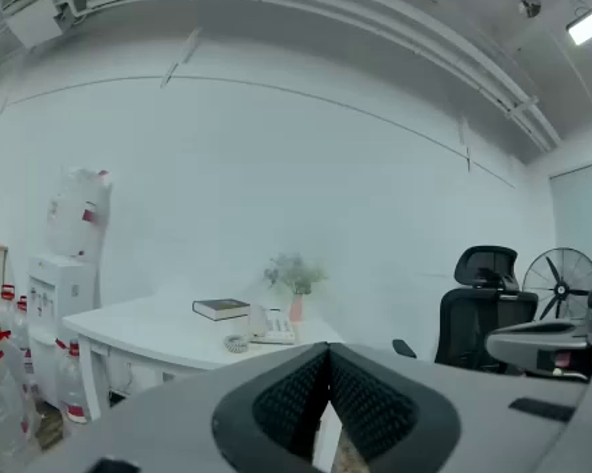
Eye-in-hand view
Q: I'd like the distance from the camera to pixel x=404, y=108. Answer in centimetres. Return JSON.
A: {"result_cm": 131.5}
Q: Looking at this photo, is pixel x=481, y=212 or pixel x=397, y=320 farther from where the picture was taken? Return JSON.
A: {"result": "pixel x=481, y=212"}
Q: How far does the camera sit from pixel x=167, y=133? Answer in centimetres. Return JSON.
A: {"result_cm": 107.6}
